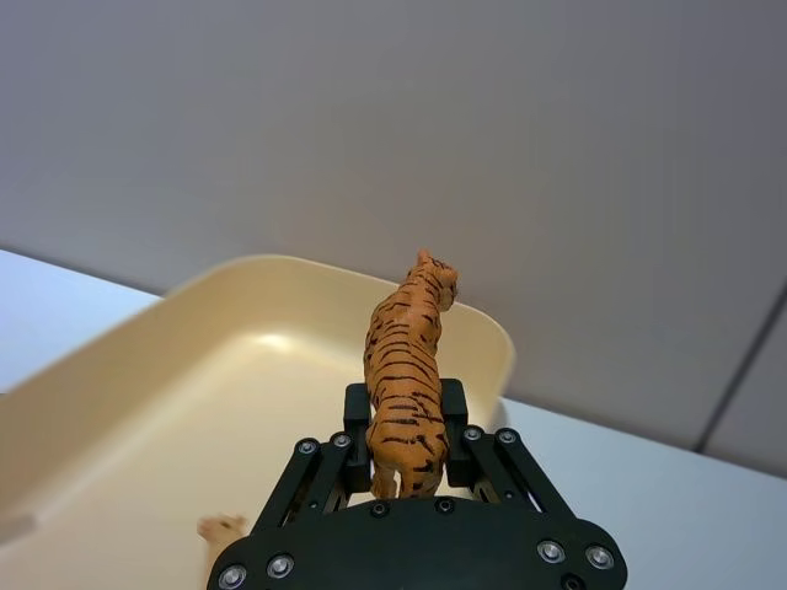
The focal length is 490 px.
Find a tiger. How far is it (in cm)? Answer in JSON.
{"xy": [406, 435], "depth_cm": 14.4}
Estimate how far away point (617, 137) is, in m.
0.29
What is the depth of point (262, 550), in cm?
10.5
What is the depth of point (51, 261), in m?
0.54
